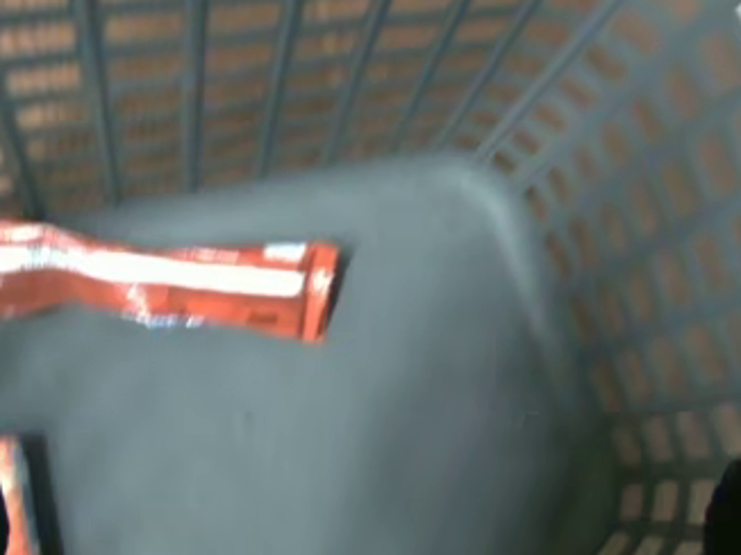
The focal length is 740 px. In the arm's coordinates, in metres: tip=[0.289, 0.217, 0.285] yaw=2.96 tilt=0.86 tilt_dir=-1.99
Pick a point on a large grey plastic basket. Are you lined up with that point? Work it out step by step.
Large grey plastic basket: pixel (710, 23)
Going straight down, the gripper lands at: (192, 517)
Error right in the image ~ 0.163 m
Error up in the image ~ 0.175 m
Image right, in the arm's axes = (cos(yaw), sin(yaw)) = (cos(2.96), sin(2.96)) = (-0.984, 0.181)
Image up, in the arm's axes = (-sin(yaw), cos(yaw)) = (-0.181, -0.984)
Move = error right * image right + error up * image up = 0.163 * (-0.984, 0.181) + 0.175 * (-0.181, -0.984) = (-0.192, -0.143) m
Target = tip + move = (0.289, 0.217) + (-0.192, -0.143) = (0.097, 0.074) m
Distance to move = sqrt((-0.192)**2 + (-0.143)**2) = 0.239 m
Lined up (within 0.02 m)? 0.239 >= 0.02, so no
